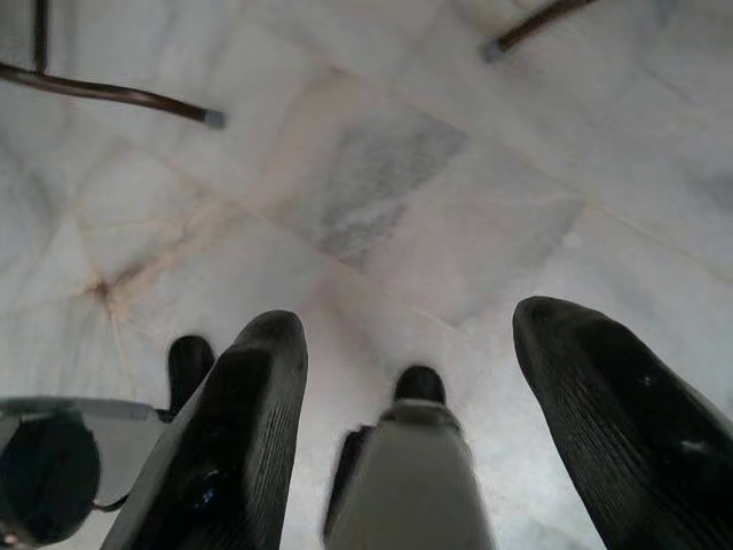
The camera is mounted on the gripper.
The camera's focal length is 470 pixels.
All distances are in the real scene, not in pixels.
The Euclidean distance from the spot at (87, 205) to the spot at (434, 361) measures 0.60 m.
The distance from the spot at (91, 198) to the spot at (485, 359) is 0.66 m.
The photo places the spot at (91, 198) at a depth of 0.74 m.
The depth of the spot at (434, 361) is 0.65 m.
